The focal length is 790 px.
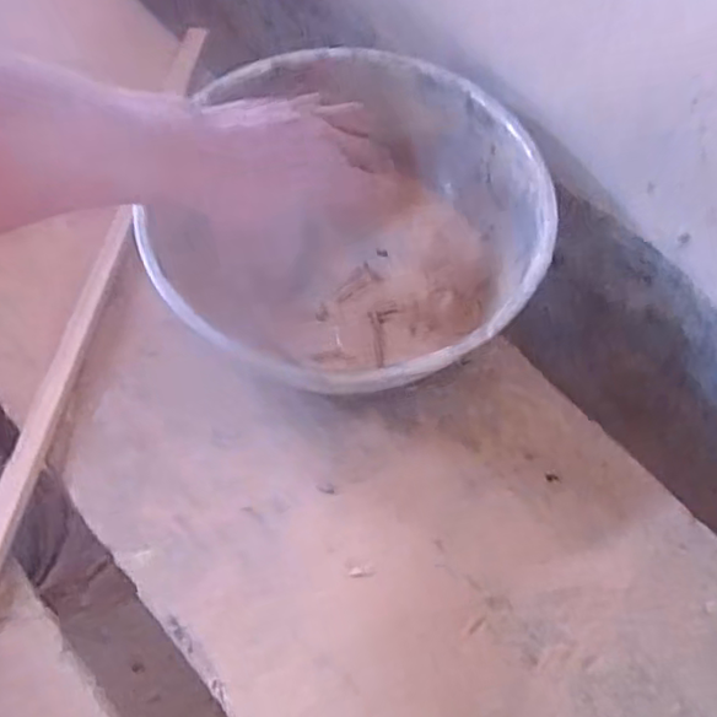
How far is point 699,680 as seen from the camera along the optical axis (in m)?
0.466

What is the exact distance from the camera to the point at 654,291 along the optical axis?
0.583 metres

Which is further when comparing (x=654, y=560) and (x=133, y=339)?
(x=133, y=339)

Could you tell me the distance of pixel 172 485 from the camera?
1.702 ft

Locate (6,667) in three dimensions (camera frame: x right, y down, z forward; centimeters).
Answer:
(-20.8, 18.3, 46.1)

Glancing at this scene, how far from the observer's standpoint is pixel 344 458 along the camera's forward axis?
0.527 meters

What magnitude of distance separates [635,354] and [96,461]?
0.433m

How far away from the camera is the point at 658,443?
0.694 metres

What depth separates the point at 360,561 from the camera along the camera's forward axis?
1.633ft

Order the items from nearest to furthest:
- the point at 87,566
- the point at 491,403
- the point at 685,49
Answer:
1. the point at 685,49
2. the point at 491,403
3. the point at 87,566

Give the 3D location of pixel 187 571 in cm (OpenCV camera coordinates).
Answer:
(-10.8, 13.4, 49.2)

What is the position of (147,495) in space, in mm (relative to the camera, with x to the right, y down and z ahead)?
(-138, 90, 514)

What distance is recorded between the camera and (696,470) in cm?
66.9

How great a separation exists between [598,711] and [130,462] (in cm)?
33.0

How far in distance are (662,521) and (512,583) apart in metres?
0.106

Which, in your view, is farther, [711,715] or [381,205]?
[381,205]

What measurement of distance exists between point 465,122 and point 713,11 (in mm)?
203

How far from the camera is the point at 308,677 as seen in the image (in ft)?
1.523

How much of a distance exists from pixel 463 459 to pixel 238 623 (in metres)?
0.181

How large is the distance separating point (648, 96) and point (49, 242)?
0.448m

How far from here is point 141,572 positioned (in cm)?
48.9

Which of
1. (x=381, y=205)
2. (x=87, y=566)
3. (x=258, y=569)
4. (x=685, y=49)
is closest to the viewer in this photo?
(x=685, y=49)

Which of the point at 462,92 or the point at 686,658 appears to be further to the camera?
the point at 462,92
